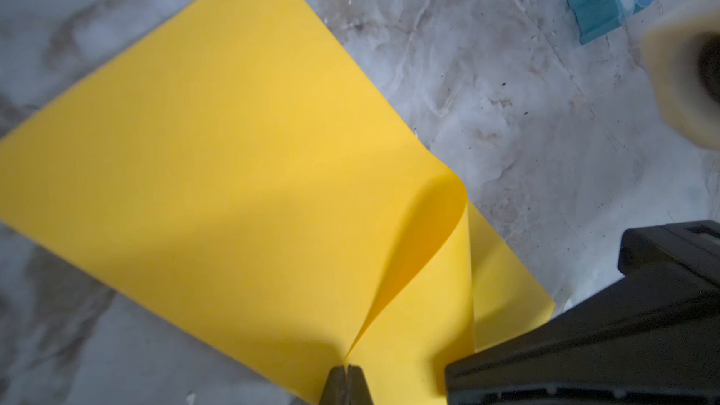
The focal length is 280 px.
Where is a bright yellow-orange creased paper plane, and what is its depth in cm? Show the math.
Position in the image: (224, 175)
Edges: (208, 343), (367, 79)
Size in pixels = √((367 - 208)² + (343 - 79)²) = 308 px
Real size ≈ 9.7 cm
Depth = focal length × real size / size in pixels = 280 × 9.7 / 308 = 8.8 cm
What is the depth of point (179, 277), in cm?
7.7
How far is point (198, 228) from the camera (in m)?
0.08
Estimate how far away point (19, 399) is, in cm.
6.4
